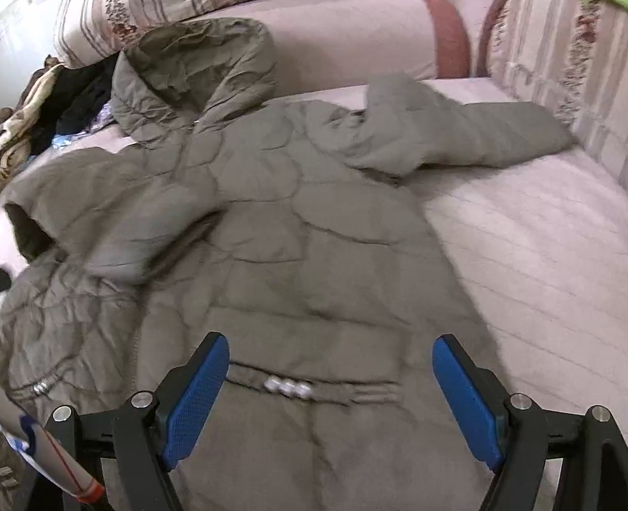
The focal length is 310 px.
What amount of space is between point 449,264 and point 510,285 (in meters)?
0.089

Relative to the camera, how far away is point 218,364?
102 mm

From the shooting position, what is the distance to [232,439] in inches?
6.24

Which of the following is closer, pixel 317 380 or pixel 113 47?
pixel 317 380

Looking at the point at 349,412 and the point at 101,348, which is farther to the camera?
the point at 101,348

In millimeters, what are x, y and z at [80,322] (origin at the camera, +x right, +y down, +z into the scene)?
(-219, 62, 224)

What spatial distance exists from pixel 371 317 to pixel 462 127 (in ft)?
0.927

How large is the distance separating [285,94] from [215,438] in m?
0.616

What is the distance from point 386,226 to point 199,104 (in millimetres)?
440

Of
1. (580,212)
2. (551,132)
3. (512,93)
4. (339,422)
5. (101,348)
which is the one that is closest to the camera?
(339,422)

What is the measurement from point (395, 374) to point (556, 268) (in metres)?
0.210

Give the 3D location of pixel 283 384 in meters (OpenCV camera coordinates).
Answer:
(-0.020, 0.081, 0.182)

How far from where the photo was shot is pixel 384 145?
304mm

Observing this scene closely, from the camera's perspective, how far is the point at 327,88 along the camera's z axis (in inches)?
22.98

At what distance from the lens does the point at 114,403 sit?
18.0 centimetres

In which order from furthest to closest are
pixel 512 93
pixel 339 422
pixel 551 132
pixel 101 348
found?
pixel 512 93
pixel 551 132
pixel 101 348
pixel 339 422

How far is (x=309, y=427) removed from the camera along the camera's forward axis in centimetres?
16.7

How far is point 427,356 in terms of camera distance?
0.179 meters

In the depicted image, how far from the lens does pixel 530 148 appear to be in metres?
0.348

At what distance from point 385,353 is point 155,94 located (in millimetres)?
542

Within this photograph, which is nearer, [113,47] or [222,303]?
[222,303]

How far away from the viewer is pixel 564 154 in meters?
0.356

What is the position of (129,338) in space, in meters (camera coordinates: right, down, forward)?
(-0.158, 0.070, 0.224)
